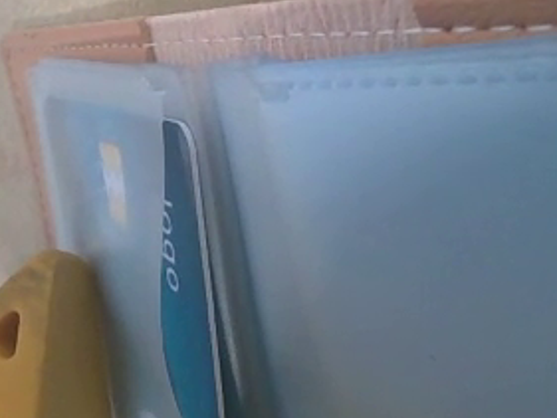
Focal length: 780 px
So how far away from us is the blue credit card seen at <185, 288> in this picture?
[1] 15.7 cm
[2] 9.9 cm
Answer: 2
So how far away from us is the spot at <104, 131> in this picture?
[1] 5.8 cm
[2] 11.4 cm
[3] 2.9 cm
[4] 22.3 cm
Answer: 2
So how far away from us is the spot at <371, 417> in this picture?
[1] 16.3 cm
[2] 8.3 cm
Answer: 2
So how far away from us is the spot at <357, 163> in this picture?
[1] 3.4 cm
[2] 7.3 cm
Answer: 2
